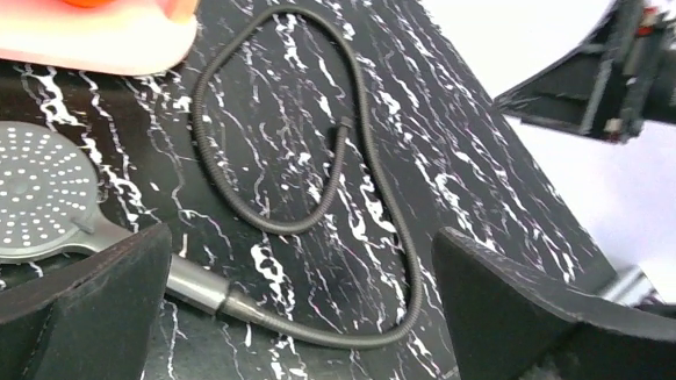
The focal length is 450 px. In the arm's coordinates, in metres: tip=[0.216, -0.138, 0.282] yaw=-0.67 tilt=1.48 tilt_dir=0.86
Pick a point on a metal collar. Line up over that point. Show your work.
Metal collar: pixel (207, 294)
Going straight down, the gripper lands at: (149, 378)
Offset right in the image ≈ 0.031 m
Offset up in the image ≈ 0.065 m
Image right, in the arm's axes = (cos(yaw), sin(yaw)) = (cos(-0.67), sin(-0.67)) = (0.784, -0.621)
Image up, in the arm's axes = (-sin(yaw), cos(yaw)) = (0.621, 0.784)
Move = offset right · image right + offset up · image up = 0.031 · (0.784, -0.621) + 0.065 · (0.621, 0.784) = (0.065, 0.032) m
Goal = tip + move = (0.216, -0.138) + (0.065, 0.032) = (0.281, -0.106) m
Distance to move = √(0.065² + 0.032²) = 0.072 m
Lined up before the move (within 0.02 m)? 0.072 ≥ 0.02, so no
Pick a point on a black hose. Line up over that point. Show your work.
Black hose: pixel (199, 114)
Going straight down, the gripper lands at: (149, 378)
Offset right in the image ≈ -0.001 m
Offset up in the image ≈ 0.270 m
Image right, in the arm's axes = (cos(yaw), sin(yaw)) = (cos(-0.67), sin(-0.67)) = (0.784, -0.621)
Image up, in the arm's axes = (-sin(yaw), cos(yaw)) = (0.621, 0.784)
Move = offset right · image right + offset up · image up = -0.001 · (0.784, -0.621) + 0.270 · (0.621, 0.784) = (0.167, 0.212) m
Goal = tip + move = (0.216, -0.138) + (0.167, 0.212) = (0.383, 0.074) m
Distance to move = √(0.167² + 0.212²) = 0.270 m
Lined up before the move (within 0.02 m)? 0.270 ≥ 0.02, so no
